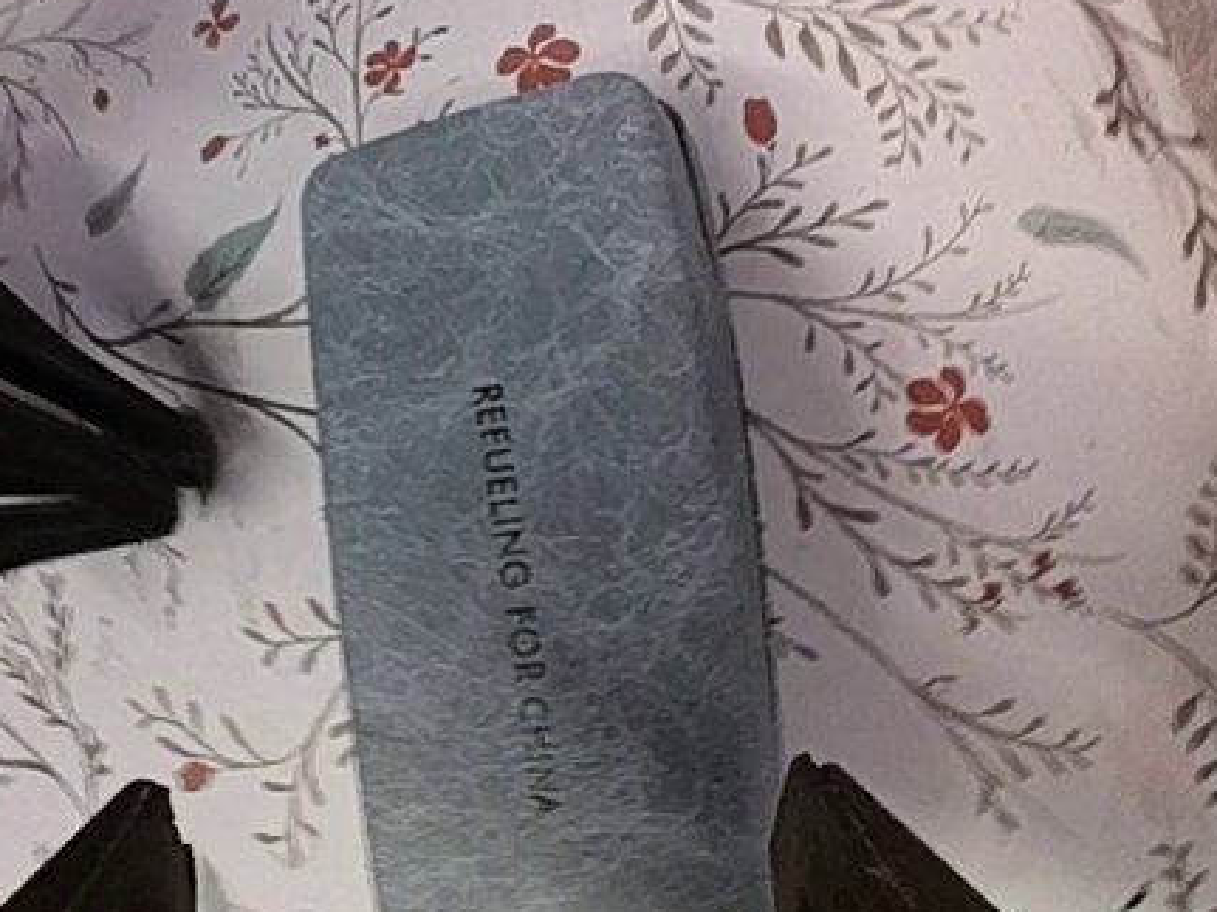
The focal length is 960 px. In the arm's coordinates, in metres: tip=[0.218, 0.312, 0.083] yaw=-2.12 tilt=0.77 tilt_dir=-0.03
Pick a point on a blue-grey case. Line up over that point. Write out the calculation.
Blue-grey case: at (543, 537)
Where the gripper would land: (604, 751)
Offset right in the picture ≈ -0.009 m
Offset up in the picture ≈ 0.031 m
Picture right, in the arm's axes = (cos(yaw), sin(yaw)) = (cos(-2.12), sin(-2.12)) = (-0.522, -0.853)
Picture up, in the arm's axes = (-sin(yaw), cos(yaw)) = (0.853, -0.522)
Move = offset right × picture right + offset up × picture up = -0.009 × (-0.522, -0.853) + 0.031 × (0.853, -0.522) = (0.031, -0.009) m
Target = tip + move = (0.218, 0.312) + (0.031, -0.009) = (0.249, 0.303) m
Distance to move = √(0.031² + (-0.009)²) = 0.032 m
Lined up already (within 0.02 m)? 0.032 ≥ 0.02, so no
